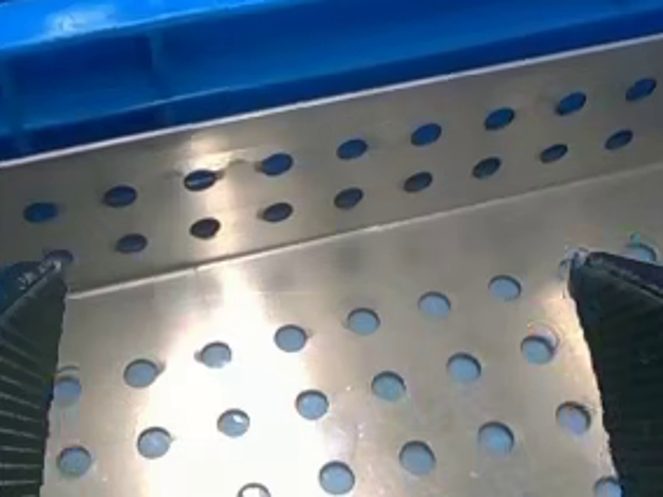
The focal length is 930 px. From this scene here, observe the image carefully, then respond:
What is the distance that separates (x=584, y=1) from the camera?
0.617 feet

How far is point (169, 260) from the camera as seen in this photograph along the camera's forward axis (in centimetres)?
19.2

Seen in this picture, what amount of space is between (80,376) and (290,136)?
63mm

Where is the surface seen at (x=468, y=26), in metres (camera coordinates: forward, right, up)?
(0.182, 0.026, 0.043)

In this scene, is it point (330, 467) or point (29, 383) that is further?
point (330, 467)

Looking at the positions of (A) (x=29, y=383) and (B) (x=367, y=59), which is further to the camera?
(B) (x=367, y=59)

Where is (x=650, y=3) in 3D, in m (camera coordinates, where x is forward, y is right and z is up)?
(0.192, 0.064, 0.050)

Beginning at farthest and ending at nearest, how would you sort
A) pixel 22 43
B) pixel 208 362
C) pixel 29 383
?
1. pixel 208 362
2. pixel 22 43
3. pixel 29 383

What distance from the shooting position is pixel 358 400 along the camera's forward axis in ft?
0.593

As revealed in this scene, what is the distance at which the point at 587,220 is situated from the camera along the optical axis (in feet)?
0.685

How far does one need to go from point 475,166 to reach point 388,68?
0.030 meters

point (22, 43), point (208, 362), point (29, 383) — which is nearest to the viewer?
point (29, 383)

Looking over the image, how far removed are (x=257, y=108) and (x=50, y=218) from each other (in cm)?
4.5

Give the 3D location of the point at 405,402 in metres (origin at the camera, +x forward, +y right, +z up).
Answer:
(0.181, 0.013, -0.029)

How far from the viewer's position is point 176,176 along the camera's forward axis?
0.172 metres

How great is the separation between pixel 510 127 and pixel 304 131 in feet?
0.147

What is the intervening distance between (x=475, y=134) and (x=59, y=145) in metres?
0.082

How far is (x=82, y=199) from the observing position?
0.168 metres

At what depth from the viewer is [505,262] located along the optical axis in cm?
20.1

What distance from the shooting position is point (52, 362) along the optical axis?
9.7 cm

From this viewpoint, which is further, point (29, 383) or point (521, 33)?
point (521, 33)

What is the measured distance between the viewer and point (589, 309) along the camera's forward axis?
106mm

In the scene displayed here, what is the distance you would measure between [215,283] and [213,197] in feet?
0.072
